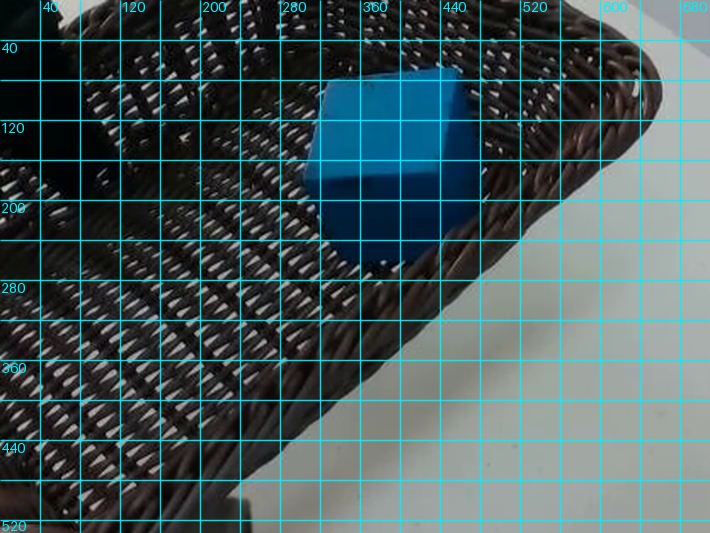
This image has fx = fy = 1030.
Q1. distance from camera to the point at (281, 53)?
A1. approximately 21.7 inches

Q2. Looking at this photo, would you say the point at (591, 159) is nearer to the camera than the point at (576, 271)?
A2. yes

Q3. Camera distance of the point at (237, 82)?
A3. approximately 21.1 inches

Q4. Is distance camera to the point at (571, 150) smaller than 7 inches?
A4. no

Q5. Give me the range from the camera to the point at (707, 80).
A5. approximately 29.9 inches

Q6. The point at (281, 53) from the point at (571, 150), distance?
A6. approximately 8.3 inches

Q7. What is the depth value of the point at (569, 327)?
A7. approximately 24.1 inches

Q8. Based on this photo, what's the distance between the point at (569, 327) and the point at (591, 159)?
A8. approximately 9.3 inches

